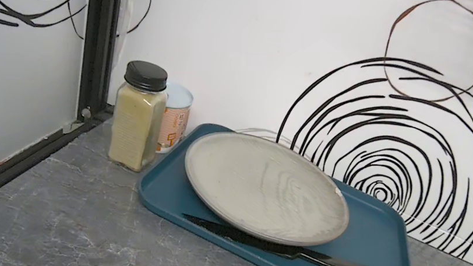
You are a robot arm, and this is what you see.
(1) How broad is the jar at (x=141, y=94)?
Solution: I'd put it at 4.9 cm.
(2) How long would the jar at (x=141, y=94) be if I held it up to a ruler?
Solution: Roughly 11.0 cm.
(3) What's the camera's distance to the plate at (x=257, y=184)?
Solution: Estimated at 47.7 cm.
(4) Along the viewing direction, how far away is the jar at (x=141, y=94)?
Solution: 39.9 cm or so.
